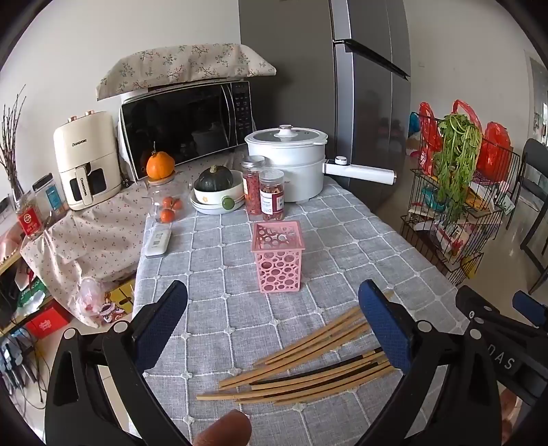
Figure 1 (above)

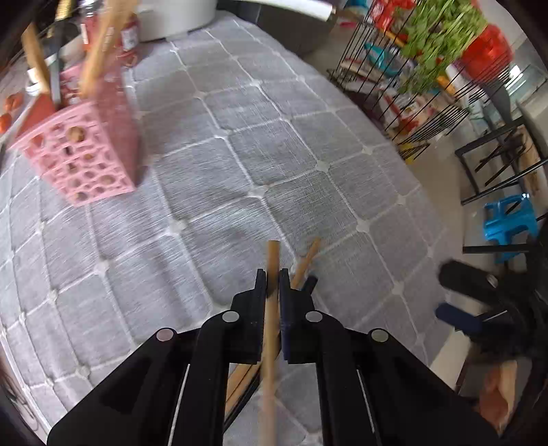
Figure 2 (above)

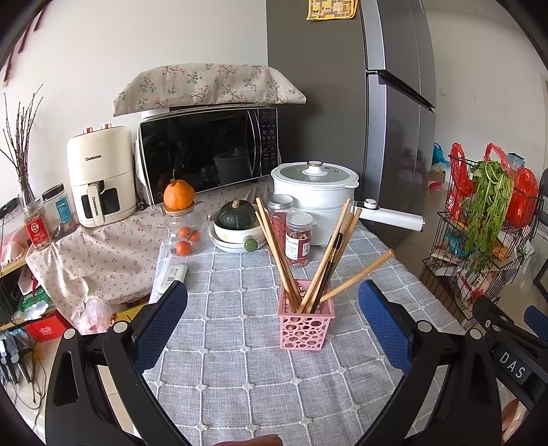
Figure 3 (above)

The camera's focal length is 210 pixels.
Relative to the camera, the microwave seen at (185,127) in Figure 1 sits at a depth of 55 centimetres.
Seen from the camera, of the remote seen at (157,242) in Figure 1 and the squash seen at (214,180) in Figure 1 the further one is the squash.
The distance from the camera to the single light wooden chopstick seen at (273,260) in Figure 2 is 13 centimetres.
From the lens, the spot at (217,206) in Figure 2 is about 16 centimetres away.
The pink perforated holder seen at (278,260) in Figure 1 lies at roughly 30 centimetres from the camera.
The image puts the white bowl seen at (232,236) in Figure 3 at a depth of 49 centimetres.
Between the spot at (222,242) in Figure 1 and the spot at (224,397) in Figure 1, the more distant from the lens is the spot at (222,242) in Figure 1.
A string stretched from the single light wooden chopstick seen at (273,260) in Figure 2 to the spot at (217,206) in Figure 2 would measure 6 centimetres.
